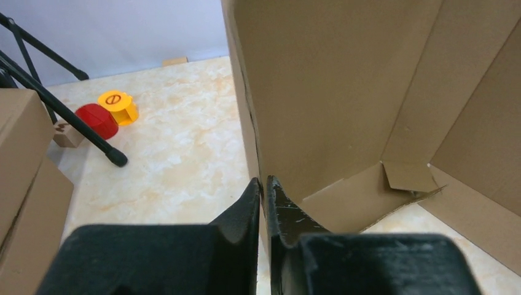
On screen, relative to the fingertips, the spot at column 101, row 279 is lower.
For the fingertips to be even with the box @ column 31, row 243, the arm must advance 13 mm.
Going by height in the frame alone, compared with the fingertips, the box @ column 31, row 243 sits lower.
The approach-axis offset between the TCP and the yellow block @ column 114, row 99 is 246 mm.
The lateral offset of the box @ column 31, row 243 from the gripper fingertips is 230 mm left.
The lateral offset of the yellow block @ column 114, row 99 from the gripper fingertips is 239 mm left.
